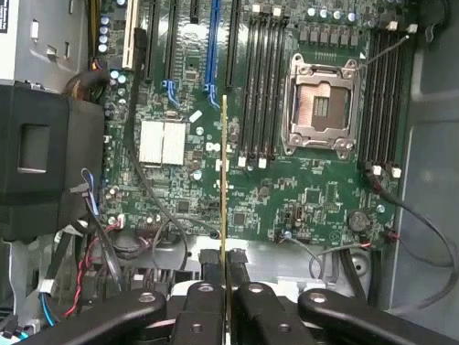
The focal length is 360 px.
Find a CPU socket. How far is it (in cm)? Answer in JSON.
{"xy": [321, 93], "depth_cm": 36.7}
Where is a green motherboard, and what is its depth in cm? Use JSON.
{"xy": [356, 7], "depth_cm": 36.7}
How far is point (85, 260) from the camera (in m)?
0.354
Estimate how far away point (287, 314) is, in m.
0.091
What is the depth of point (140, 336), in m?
0.094
